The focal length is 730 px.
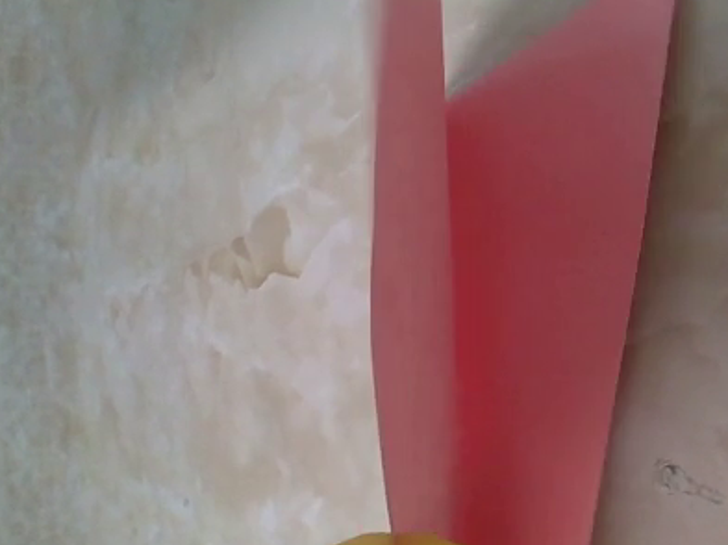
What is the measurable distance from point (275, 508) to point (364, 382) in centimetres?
7.2

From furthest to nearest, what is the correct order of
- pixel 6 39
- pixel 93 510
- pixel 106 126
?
pixel 6 39
pixel 93 510
pixel 106 126

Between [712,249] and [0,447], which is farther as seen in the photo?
[0,447]

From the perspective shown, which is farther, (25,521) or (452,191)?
(25,521)

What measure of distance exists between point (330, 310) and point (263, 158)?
63 millimetres

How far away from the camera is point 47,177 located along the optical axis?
0.446 meters

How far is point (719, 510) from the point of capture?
0.132m

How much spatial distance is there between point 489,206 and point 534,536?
0.245 feet

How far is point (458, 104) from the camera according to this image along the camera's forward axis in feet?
0.579

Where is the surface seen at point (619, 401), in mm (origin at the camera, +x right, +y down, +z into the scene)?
(53, 27, 149)

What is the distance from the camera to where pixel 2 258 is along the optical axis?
0.536 meters

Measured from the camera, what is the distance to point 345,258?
220mm

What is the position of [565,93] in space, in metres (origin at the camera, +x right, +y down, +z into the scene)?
(0.043, -0.038, 0.153)

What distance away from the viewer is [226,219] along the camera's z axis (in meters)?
0.276

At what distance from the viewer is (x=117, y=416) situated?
0.369 m

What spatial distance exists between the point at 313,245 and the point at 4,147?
0.383 m

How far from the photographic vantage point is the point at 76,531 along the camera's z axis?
42.6cm

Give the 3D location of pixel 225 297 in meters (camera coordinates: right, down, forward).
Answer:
(-0.052, 0.010, 0.279)

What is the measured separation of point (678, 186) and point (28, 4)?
1.487 ft

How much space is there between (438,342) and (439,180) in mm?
34

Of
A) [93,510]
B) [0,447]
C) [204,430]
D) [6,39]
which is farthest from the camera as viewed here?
[0,447]

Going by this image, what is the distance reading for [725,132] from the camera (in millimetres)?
131

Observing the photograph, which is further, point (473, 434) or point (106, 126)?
point (106, 126)
